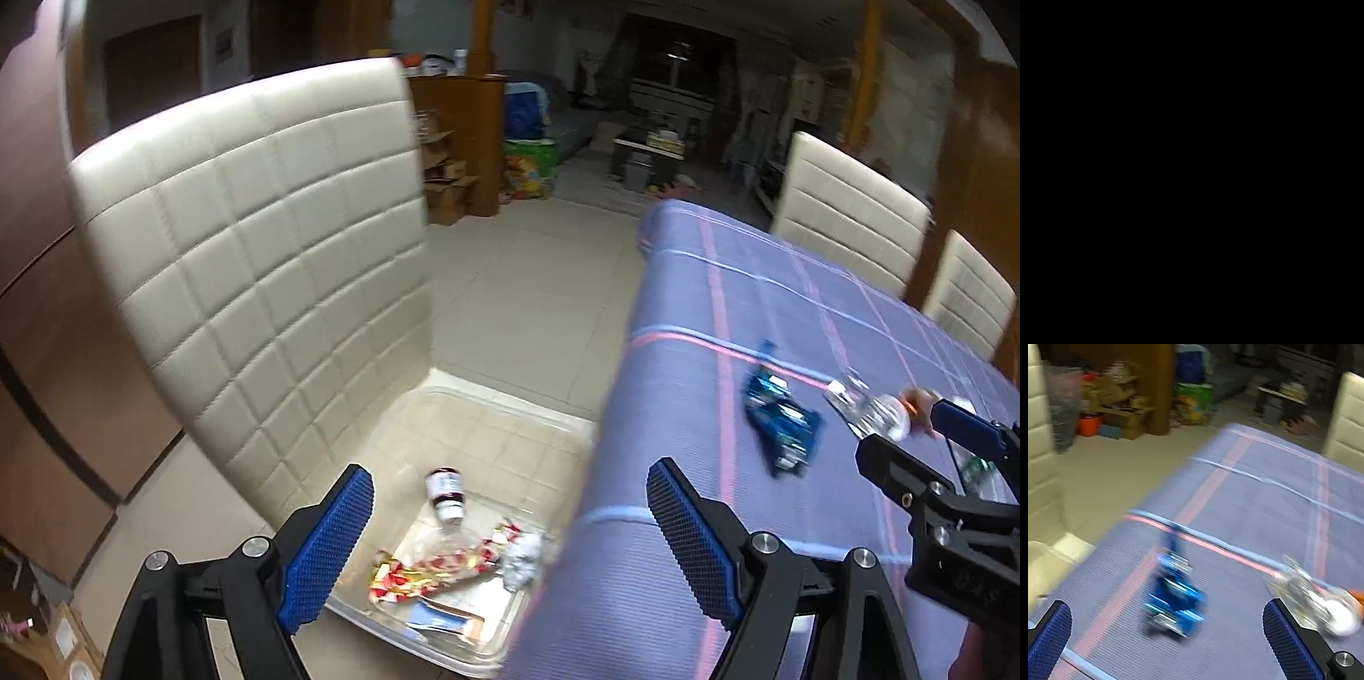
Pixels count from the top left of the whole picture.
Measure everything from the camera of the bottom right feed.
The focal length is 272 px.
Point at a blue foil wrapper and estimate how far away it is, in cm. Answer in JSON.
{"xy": [1174, 600], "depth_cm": 20.0}
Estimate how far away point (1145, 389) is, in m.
2.071
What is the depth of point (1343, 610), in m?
0.205
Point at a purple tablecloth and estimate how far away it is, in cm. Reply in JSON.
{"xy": [1256, 525], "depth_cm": 30.8}
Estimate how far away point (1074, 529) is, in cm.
140.3
